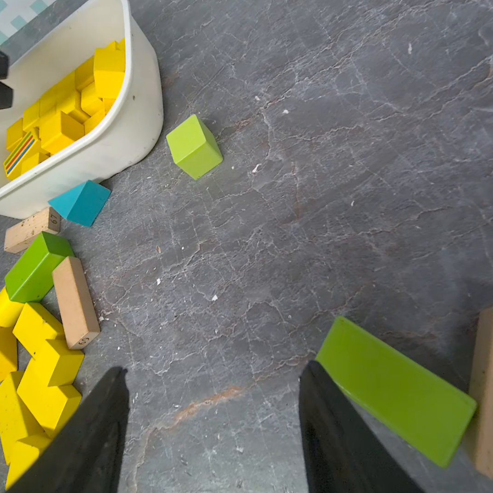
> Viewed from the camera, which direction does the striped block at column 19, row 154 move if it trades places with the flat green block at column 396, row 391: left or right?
right
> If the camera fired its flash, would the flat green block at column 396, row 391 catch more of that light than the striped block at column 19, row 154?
yes
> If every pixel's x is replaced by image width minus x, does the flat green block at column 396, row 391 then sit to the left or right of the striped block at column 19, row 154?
left
